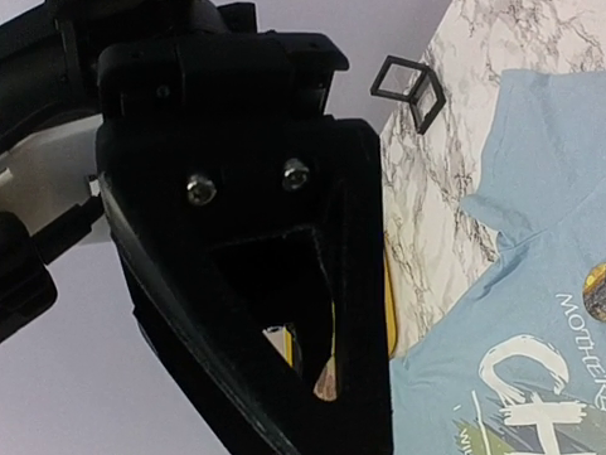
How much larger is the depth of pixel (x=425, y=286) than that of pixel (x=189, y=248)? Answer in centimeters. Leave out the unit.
44.7
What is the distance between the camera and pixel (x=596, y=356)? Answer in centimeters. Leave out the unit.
25.7
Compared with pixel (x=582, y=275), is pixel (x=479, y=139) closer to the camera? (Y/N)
N
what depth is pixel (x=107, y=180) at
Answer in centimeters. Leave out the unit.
8.2
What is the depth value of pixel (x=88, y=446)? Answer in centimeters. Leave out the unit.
54.2
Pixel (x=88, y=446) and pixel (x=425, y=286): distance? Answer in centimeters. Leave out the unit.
55.8
